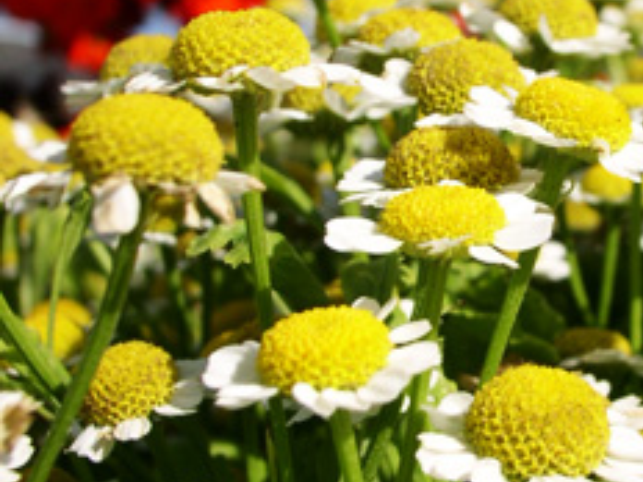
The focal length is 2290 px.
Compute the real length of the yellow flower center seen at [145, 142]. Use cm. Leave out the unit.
1.2

